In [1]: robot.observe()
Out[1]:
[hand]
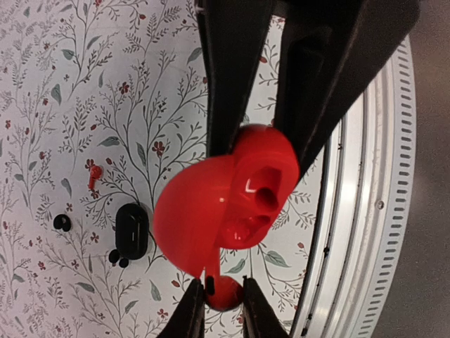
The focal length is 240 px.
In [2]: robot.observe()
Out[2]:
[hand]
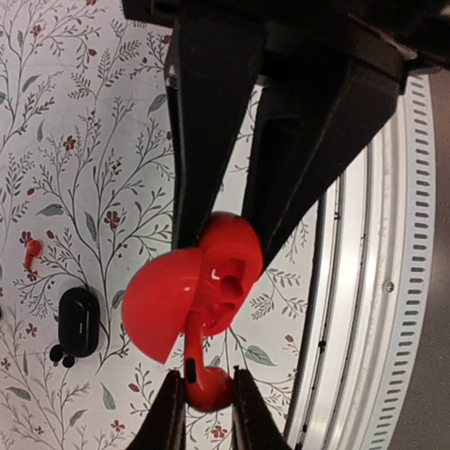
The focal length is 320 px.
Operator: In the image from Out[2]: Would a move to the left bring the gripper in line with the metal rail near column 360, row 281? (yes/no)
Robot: no
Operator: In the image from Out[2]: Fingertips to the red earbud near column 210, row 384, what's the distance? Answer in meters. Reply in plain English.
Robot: The Euclidean distance from the gripper fingertips to the red earbud near column 210, row 384 is 0.014 metres.
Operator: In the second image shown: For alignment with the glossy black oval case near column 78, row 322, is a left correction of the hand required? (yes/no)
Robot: yes
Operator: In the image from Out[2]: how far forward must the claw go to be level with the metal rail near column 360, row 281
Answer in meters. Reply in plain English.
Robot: The gripper's remaining advance to be level with the metal rail near column 360, row 281 is 0.163 metres.
